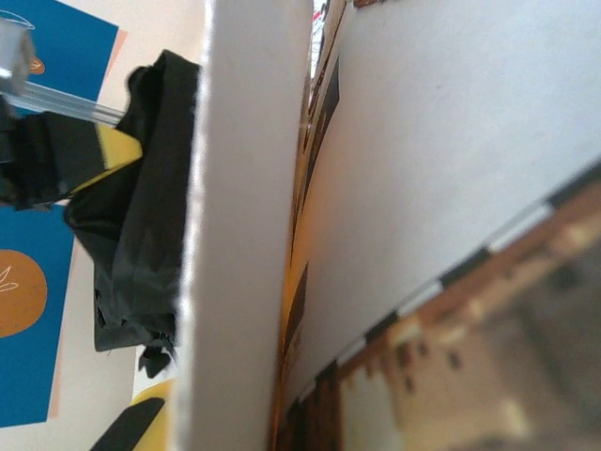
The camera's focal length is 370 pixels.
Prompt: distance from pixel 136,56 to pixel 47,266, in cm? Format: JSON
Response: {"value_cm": 45}

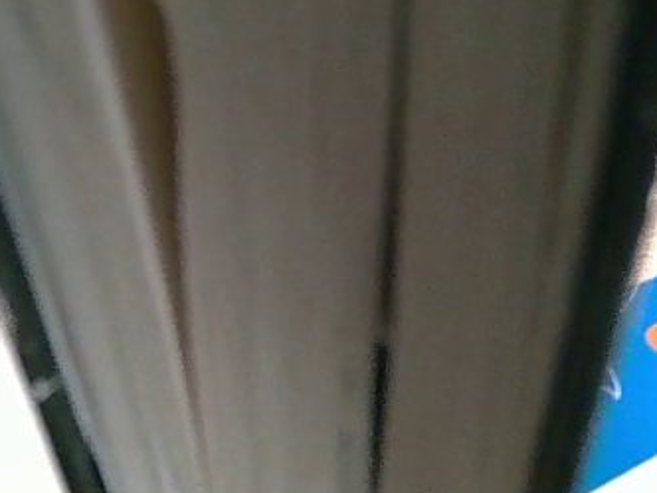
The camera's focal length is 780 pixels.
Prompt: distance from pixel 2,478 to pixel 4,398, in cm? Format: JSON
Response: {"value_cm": 8}

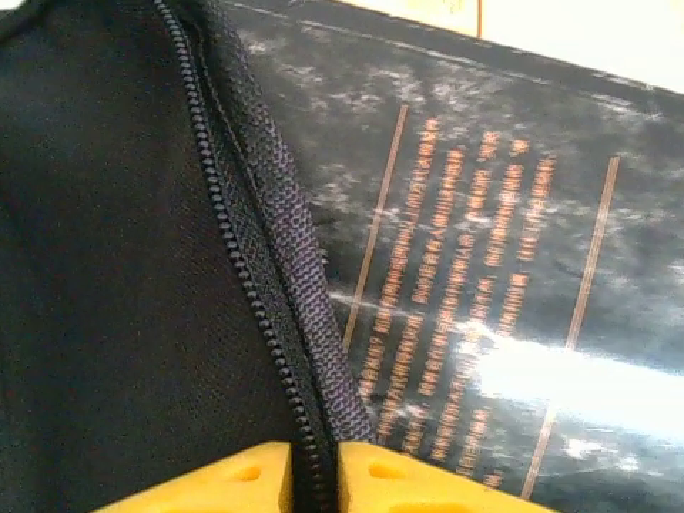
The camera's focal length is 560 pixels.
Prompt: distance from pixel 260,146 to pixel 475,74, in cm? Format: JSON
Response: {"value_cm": 6}

